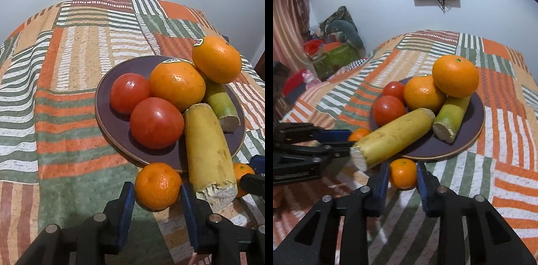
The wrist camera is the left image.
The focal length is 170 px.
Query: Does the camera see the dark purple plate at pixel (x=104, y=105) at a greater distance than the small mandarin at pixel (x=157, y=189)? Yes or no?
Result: yes
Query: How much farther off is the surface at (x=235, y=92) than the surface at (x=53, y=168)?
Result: 9.7 centimetres
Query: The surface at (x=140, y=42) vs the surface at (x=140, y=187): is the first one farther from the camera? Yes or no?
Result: yes
